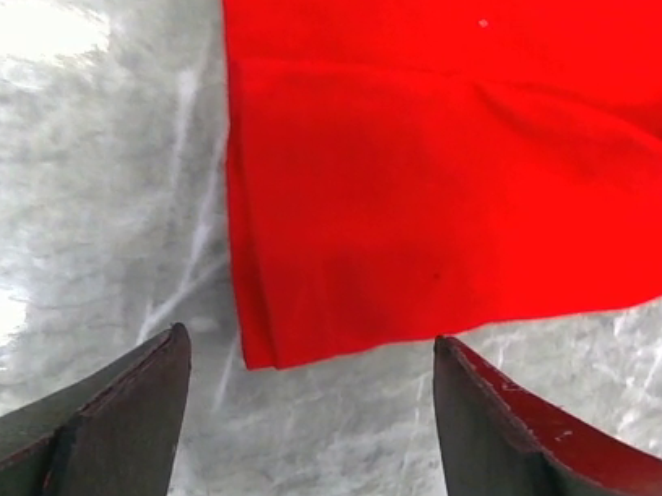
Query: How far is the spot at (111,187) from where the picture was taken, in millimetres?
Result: Roughly 185 millimetres from the viewpoint.
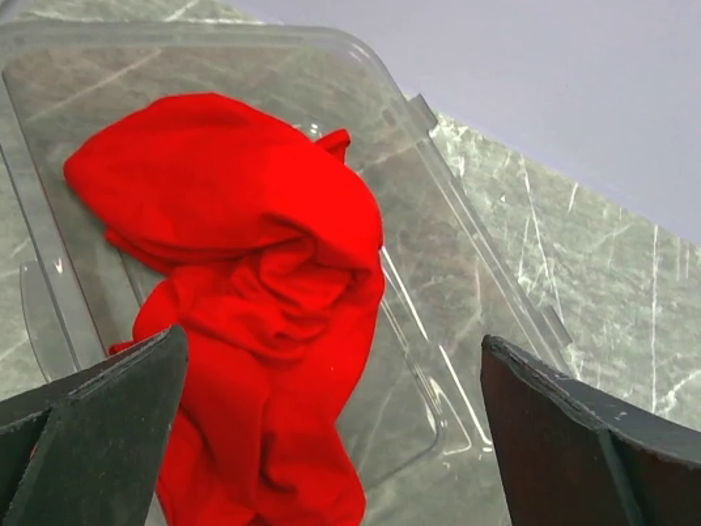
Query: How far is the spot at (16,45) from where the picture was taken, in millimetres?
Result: Roughly 325 millimetres from the viewpoint.
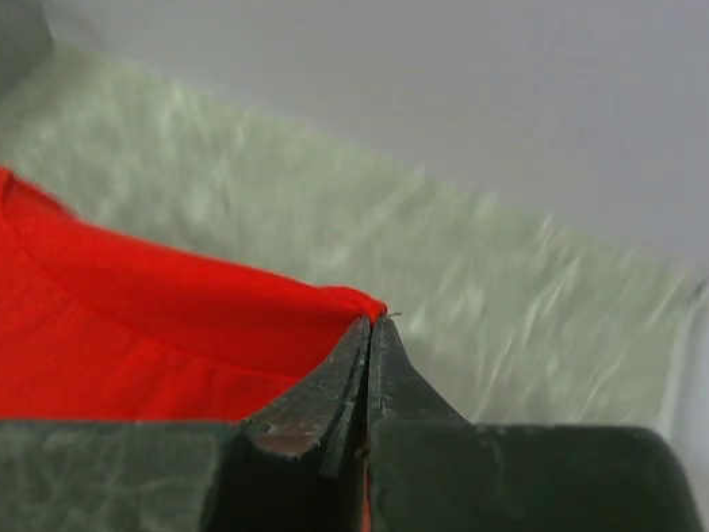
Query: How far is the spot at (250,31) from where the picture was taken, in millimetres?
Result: Roughly 620 millimetres from the viewpoint.
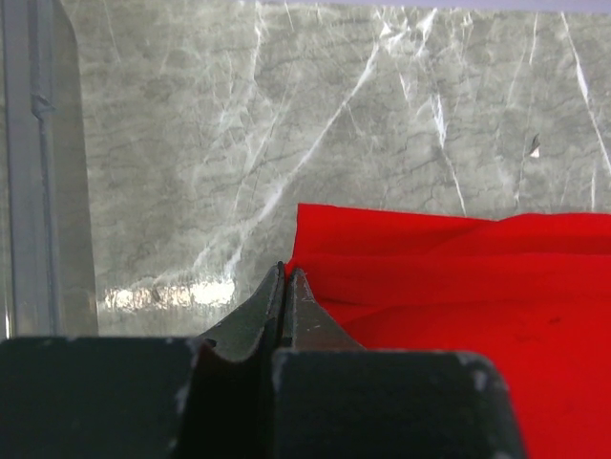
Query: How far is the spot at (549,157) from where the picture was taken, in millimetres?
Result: Roughly 221 millimetres from the viewpoint.
